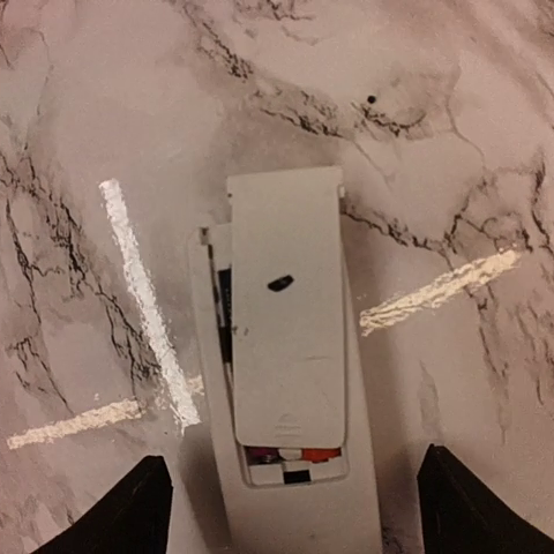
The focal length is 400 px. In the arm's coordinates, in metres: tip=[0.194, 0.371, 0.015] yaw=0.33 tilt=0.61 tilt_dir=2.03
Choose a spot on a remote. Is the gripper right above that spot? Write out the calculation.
Remote: pixel (297, 515)
Going straight down, the gripper lands at: (296, 473)
Offset right in the image ≈ 0.001 m
Offset up in the image ≈ -0.006 m
Image right, in the arm's axes = (cos(yaw), sin(yaw)) = (cos(0.33), sin(0.33)) = (0.946, 0.324)
Image up, in the arm's axes = (-sin(yaw), cos(yaw)) = (-0.324, 0.946)
Move = offset right × image right + offset up × image up = 0.001 × (0.946, 0.324) + (-0.006) × (-0.324, 0.946) = (0.003, -0.005) m
Goal = tip + move = (0.194, 0.371) + (0.003, -0.005) = (0.197, 0.366) m
Length of the move = √(0.003² + (-0.005)²) = 0.006 m
Lined up (within 0.02 m)? 0.006 < 0.02, so yes
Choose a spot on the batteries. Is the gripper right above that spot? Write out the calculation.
Batteries: pixel (314, 455)
Going straight down, the gripper lands at: (296, 473)
Offset right in the image ≈ 0.005 m
Offset up in the image ≈ 0.009 m
Image right, in the arm's axes = (cos(yaw), sin(yaw)) = (cos(0.33), sin(0.33)) = (0.946, 0.324)
Image up, in the arm's axes = (-sin(yaw), cos(yaw)) = (-0.324, 0.946)
Move = offset right × image right + offset up × image up = 0.005 × (0.946, 0.324) + 0.009 × (-0.324, 0.946) = (0.002, 0.010) m
Goal = tip + move = (0.194, 0.371) + (0.002, 0.010) = (0.196, 0.381) m
Length of the move = √(0.002² + 0.010²) = 0.010 m
Lined up (within 0.02 m)? 0.010 < 0.02, so yes
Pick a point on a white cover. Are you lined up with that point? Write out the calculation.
White cover: pixel (286, 313)
Going straight down, the gripper lands at: (296, 473)
Offset right in the image ≈ -0.001 m
Offset up in the image ≈ 0.040 m
Image right, in the arm's axes = (cos(yaw), sin(yaw)) = (cos(0.33), sin(0.33)) = (0.946, 0.324)
Image up, in the arm's axes = (-sin(yaw), cos(yaw)) = (-0.324, 0.946)
Move = offset right × image right + offset up × image up = -0.001 × (0.946, 0.324) + 0.040 × (-0.324, 0.946) = (-0.014, 0.038) m
Goal = tip + move = (0.194, 0.371) + (-0.014, 0.038) = (0.180, 0.409) m
Length of the move = √((-0.014)² + 0.038²) = 0.040 m
Lined up (within 0.02 m)? 0.040 ≥ 0.02, so no
